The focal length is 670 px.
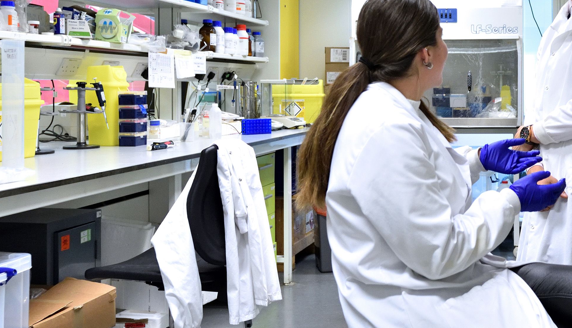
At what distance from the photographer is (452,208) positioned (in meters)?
1.32

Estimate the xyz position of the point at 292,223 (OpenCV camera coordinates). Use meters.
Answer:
(0.05, 0.37, 4.26)

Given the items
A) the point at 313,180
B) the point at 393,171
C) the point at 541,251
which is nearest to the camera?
the point at 393,171

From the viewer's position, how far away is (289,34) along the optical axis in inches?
217

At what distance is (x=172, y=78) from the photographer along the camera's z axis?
3.46 metres

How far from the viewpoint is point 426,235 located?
1.16 metres

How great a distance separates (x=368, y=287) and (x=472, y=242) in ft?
0.71

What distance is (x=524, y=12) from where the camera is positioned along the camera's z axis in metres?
5.45

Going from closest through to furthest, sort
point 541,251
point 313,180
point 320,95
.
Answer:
point 313,180 → point 541,251 → point 320,95

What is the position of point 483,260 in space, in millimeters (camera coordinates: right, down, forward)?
(425, 207, 1414)

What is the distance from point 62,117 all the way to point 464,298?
8.96 feet

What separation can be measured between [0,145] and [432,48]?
1.66 meters

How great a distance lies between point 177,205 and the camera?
2.14 meters

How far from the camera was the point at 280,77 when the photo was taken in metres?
5.33

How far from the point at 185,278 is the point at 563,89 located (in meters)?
1.32

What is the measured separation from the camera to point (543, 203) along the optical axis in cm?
144

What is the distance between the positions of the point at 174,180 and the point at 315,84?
211 cm

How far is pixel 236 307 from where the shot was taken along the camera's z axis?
7.22 ft

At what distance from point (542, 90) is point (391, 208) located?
125 cm

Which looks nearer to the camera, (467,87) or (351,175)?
(351,175)

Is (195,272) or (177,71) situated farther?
(177,71)

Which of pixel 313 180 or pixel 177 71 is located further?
pixel 177 71

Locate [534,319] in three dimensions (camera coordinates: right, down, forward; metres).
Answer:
(0.46, 0.28, 1.21)
